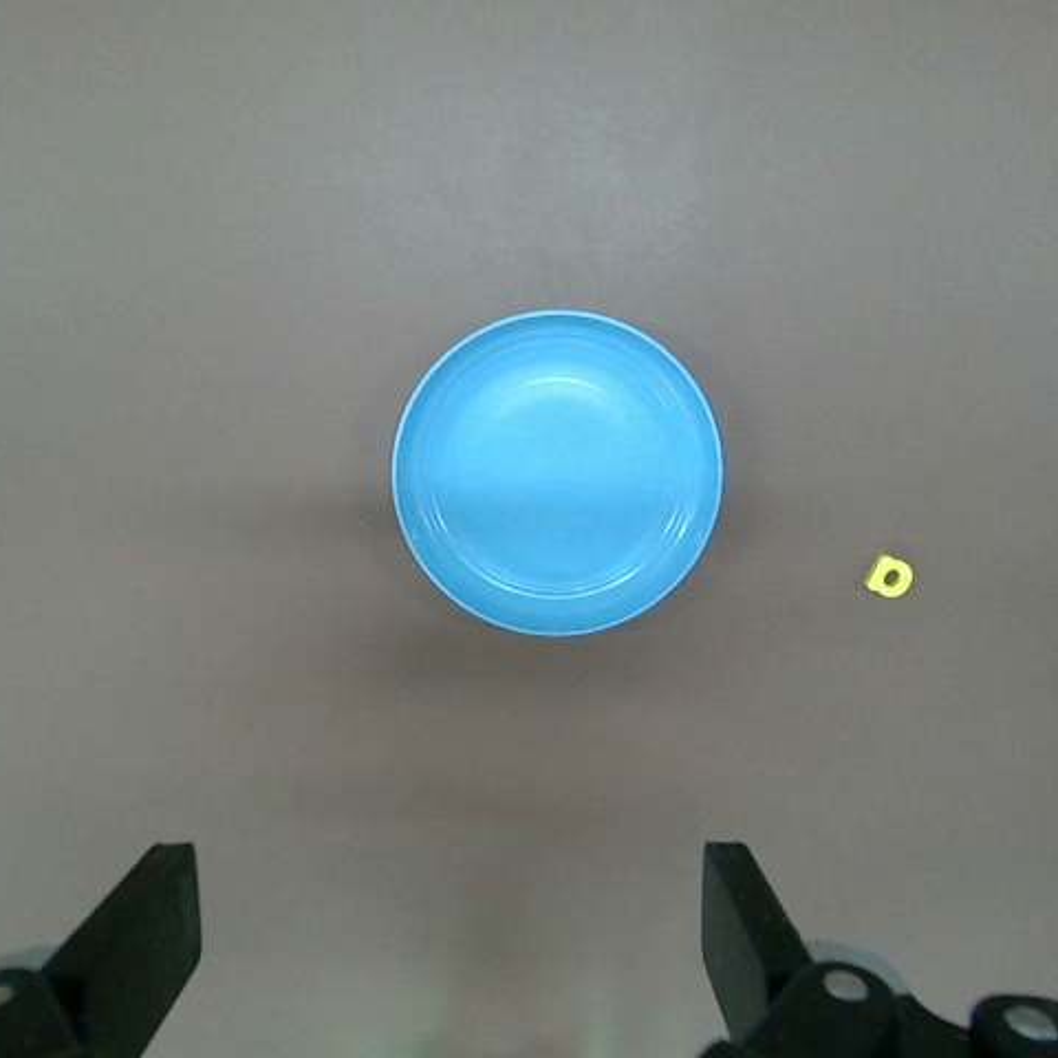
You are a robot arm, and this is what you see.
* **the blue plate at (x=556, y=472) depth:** 0.529 meters
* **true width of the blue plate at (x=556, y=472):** 0.198 meters
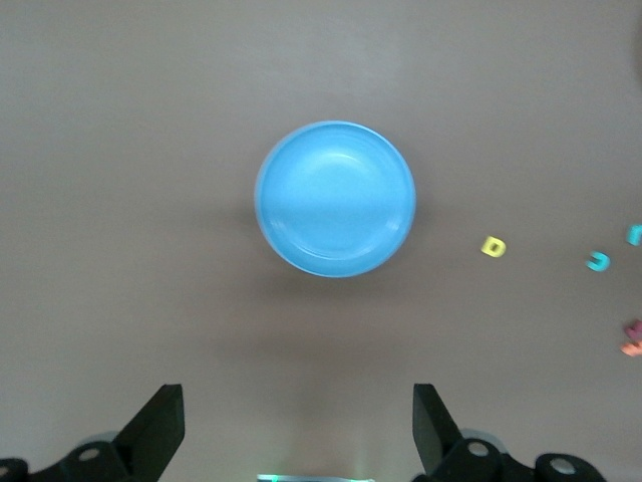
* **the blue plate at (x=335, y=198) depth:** 0.504 meters
